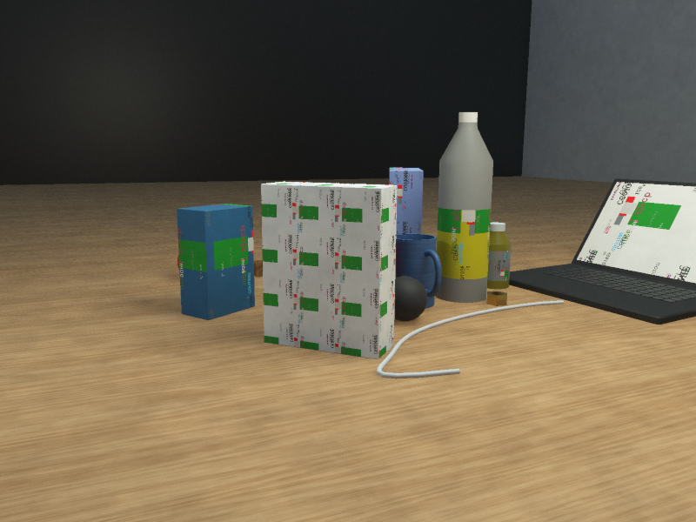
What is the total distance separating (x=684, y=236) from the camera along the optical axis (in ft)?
3.731

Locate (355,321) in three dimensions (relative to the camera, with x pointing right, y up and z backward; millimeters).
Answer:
(9, -74, -740)

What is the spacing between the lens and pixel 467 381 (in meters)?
0.670

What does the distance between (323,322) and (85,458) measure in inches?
12.96

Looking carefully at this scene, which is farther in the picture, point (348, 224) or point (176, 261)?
point (176, 261)

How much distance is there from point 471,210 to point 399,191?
14.9 centimetres

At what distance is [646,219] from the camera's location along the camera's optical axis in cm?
121.5

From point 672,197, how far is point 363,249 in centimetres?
79.3

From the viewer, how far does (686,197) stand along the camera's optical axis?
1.175m

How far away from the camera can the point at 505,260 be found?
110.2 cm

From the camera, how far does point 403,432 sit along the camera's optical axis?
549 mm

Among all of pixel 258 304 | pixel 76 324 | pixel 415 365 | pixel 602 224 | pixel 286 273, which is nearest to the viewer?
pixel 415 365

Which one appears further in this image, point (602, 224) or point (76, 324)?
point (602, 224)

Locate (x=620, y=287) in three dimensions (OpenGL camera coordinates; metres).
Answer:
(0.482, -0.047, -1.070)

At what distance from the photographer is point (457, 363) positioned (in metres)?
0.727

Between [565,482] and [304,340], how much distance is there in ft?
1.260

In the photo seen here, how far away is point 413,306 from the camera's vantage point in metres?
0.867

